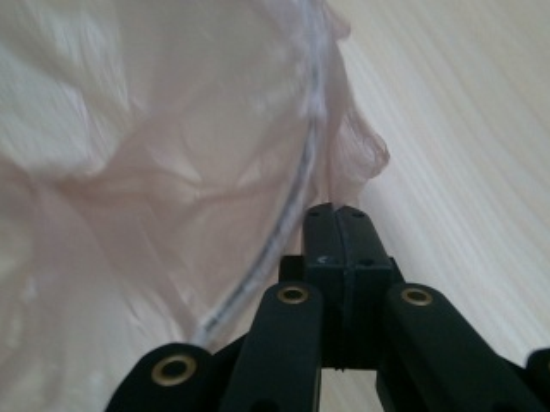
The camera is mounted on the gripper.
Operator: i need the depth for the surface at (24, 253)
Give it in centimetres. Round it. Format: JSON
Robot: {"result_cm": 23}
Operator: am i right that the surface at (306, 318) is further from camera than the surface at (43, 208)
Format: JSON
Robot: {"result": false}
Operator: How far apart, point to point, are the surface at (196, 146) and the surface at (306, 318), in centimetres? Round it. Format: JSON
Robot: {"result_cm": 20}
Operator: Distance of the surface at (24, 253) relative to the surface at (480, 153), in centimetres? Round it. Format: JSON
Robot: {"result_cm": 30}
